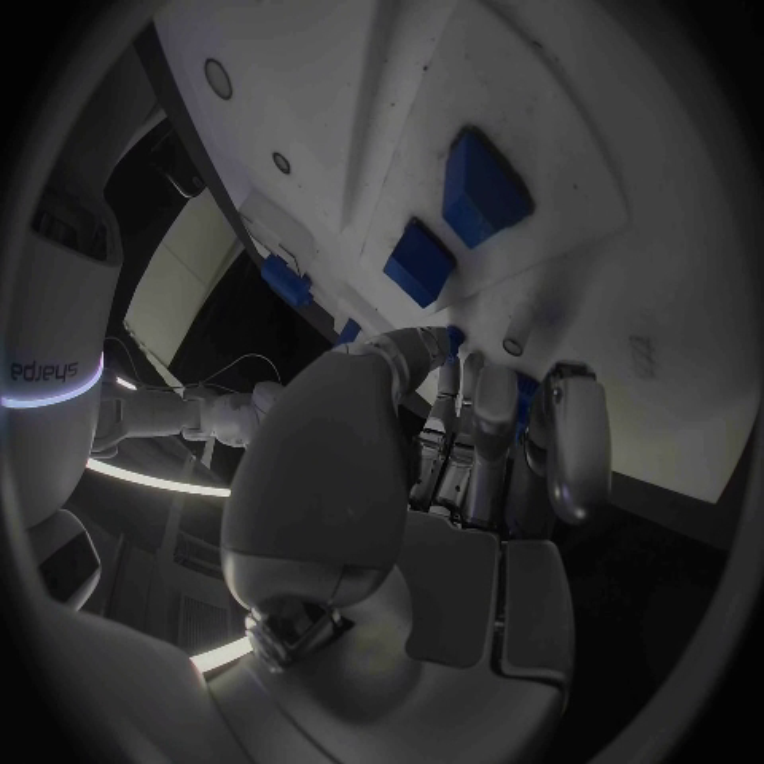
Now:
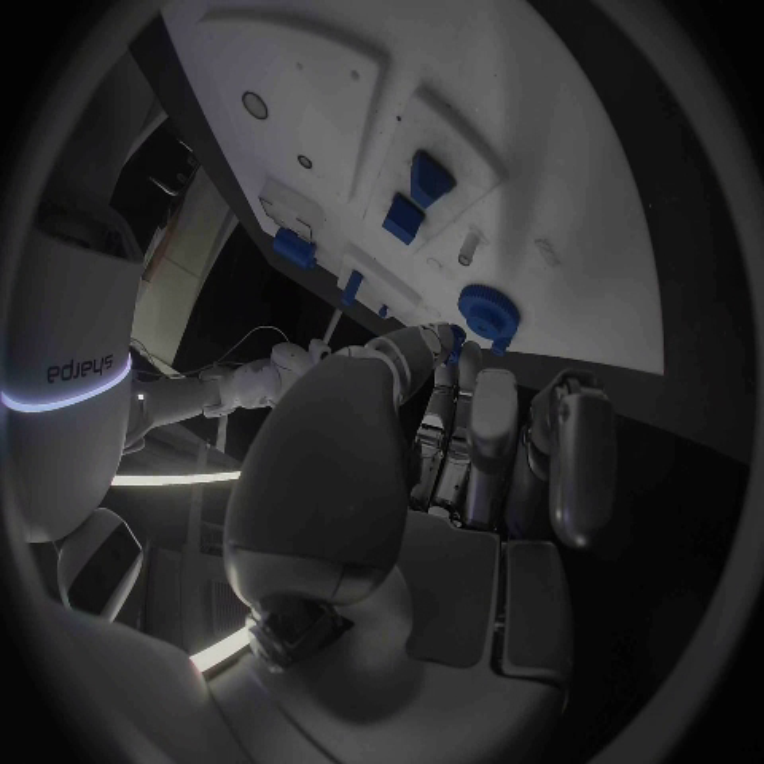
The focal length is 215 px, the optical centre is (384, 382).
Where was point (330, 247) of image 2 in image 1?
[325, 284]
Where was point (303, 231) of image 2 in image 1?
[289, 261]
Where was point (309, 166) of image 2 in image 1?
[287, 170]
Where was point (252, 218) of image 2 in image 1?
[246, 236]
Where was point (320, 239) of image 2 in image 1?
[315, 273]
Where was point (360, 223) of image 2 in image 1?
[358, 261]
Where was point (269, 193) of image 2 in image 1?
[250, 208]
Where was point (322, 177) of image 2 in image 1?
[304, 188]
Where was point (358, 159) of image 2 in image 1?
[353, 155]
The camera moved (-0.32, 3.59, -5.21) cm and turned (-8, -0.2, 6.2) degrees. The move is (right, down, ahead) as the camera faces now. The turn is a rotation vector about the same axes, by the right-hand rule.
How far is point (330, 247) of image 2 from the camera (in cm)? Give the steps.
Match in image 1: (325, 284)
Lens distortion: too large to triangulate
Estimated depth ≈ 25.8 cm
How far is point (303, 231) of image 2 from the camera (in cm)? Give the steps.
Match in image 1: (289, 261)
Lens distortion: too large to triangulate
Estimated depth ≈ 20.6 cm
